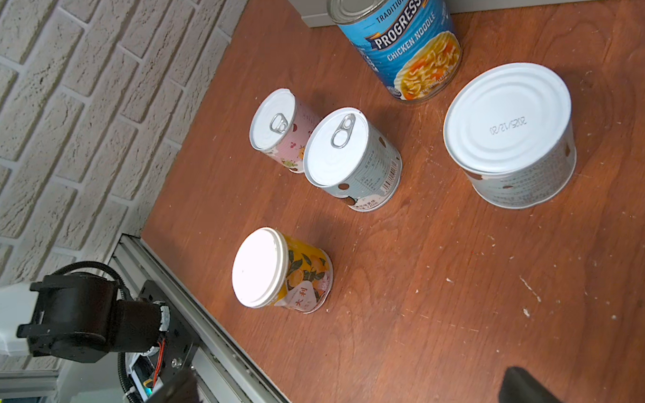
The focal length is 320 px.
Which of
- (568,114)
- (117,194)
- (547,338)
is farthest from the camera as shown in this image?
(117,194)

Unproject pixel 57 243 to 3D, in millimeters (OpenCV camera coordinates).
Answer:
(-505, 75, 657)

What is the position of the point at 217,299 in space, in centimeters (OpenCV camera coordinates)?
(-13.8, 12.2, 43.9)

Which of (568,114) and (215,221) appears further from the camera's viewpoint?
(215,221)

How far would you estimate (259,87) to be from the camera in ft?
1.827

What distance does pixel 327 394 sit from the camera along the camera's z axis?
287 millimetres

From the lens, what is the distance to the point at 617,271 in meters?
0.183

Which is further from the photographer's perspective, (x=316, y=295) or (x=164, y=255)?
(x=164, y=255)

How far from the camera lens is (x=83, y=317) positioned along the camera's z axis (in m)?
0.378

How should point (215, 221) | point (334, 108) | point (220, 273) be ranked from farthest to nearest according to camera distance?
point (215, 221)
point (220, 273)
point (334, 108)

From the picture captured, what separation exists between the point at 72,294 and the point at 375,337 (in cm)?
34.3

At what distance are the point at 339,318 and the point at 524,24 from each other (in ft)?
0.998

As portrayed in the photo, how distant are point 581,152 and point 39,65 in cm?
78.1

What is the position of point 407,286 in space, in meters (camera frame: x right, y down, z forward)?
(0.073, 0.069, 0.269)

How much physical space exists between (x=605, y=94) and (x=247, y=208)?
0.404 meters

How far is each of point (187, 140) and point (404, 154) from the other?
20.13 inches

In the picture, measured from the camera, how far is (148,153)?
72.6 centimetres

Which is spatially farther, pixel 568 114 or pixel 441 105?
pixel 441 105

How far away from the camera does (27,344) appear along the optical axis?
0.369 m

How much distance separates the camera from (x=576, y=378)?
180 mm

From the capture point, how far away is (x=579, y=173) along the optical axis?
0.212m

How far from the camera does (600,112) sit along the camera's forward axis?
215 millimetres

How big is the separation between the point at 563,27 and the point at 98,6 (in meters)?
0.734
